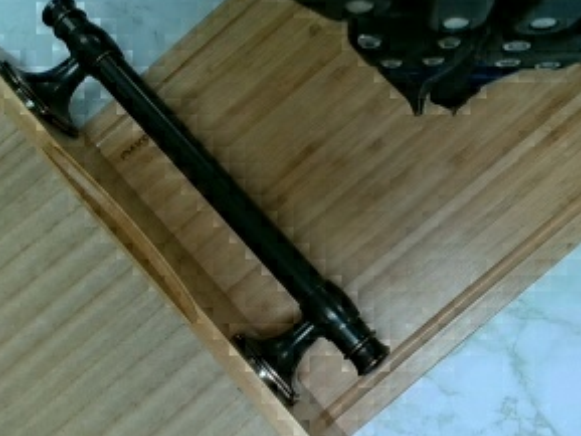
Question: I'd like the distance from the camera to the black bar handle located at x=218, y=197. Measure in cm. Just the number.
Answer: 37.9

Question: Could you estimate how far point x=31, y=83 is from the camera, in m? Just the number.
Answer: 0.396

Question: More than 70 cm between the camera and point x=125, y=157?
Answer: No.

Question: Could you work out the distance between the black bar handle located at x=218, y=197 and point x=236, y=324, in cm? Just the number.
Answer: 8.0

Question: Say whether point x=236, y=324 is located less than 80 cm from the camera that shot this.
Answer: Yes.

